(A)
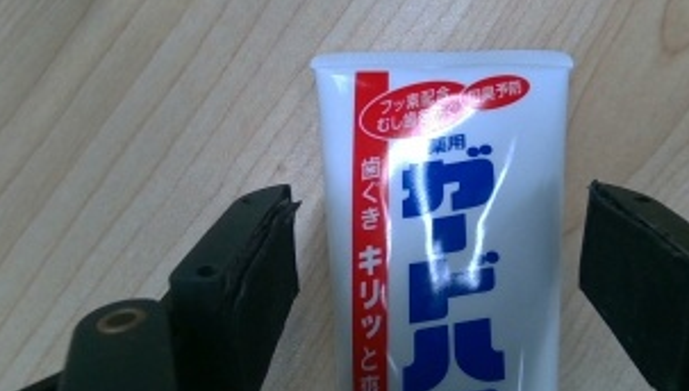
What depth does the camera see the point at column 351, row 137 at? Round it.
Estimated at 4 in.
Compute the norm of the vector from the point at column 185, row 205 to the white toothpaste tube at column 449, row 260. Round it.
About 3 in, straight-line.
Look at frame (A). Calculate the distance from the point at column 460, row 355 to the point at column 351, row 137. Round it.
About 2 in apart.
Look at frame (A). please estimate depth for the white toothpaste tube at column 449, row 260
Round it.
4 in.
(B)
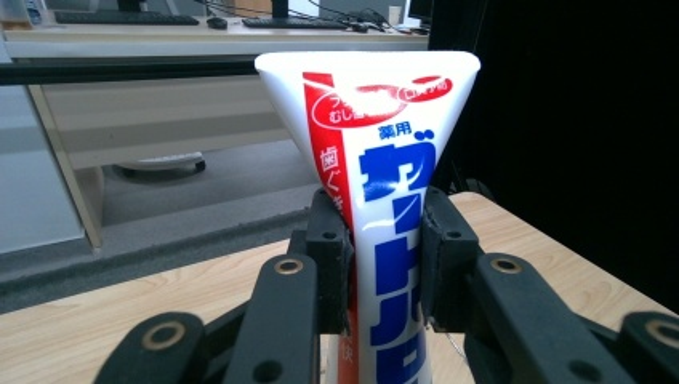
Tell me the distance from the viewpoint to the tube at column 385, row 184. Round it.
It's 3 in away.
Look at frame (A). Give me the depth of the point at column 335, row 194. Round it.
I'd say 4 in.
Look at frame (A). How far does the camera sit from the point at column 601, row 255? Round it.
Its depth is about 3 in.
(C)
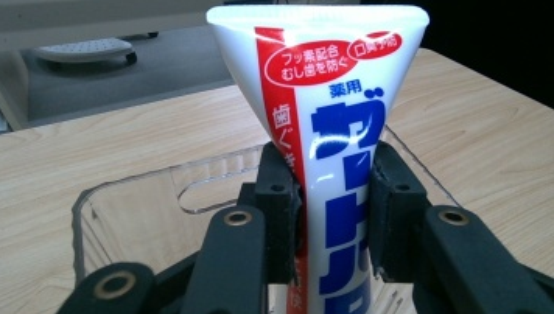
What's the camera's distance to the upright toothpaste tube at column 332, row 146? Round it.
3 in or so.
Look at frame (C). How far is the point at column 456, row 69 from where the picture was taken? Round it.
I'd say 17 in.
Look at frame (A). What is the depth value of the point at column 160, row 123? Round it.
Roughly 5 in from the viewpoint.
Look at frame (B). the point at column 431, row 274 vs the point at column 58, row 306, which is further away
The point at column 58, row 306 sits farther back.
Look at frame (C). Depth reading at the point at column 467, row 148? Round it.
I'd say 12 in.
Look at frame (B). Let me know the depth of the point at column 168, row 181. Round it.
Estimated at 70 in.
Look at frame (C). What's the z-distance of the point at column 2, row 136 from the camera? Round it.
About 12 in.
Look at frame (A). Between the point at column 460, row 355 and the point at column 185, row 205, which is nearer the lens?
That would be the point at column 460, row 355.
